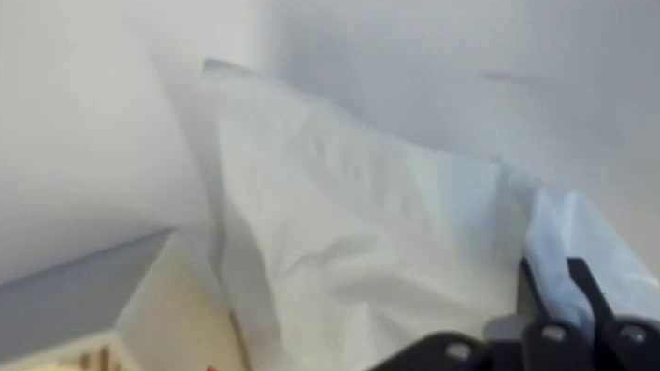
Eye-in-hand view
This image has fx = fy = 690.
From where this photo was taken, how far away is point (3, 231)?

240 mm

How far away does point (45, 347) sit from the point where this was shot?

182 mm

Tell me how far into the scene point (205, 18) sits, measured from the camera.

208 mm

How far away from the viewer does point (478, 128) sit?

215 mm

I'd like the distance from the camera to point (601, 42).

202 mm

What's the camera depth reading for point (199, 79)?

215 mm

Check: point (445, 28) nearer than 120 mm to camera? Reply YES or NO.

NO

